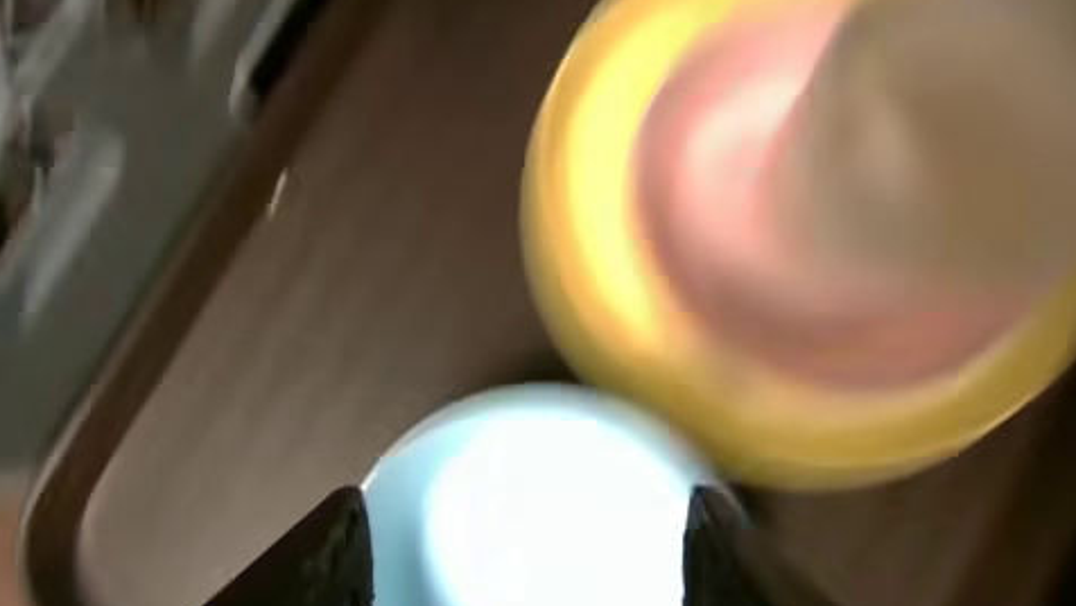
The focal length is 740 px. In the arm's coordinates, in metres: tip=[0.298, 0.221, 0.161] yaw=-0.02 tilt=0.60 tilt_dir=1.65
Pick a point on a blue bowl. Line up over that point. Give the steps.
Blue bowl: pixel (536, 532)
Where the gripper would land: (553, 464)
Error right in the image ≈ -0.006 m
Error up in the image ≈ -0.022 m
Image right, in the arm's axes = (cos(yaw), sin(yaw)) = (cos(-0.02), sin(-0.02)) = (1.000, -0.020)
Image up, in the arm's axes = (-sin(yaw), cos(yaw)) = (0.020, 1.000)
Move = error right * image right + error up * image up = -0.006 * (1.000, -0.020) + (-0.022) * (0.020, 1.000) = (-0.006, -0.022) m
New position = tip + move = (0.298, 0.221) + (-0.006, -0.022) = (0.292, 0.199) m
Distance to move = sqrt((-0.006)^2 + (-0.022)^2) = 0.023 m
Lined up before moving (within 0.02 m)? 0.023 >= 0.02, so no
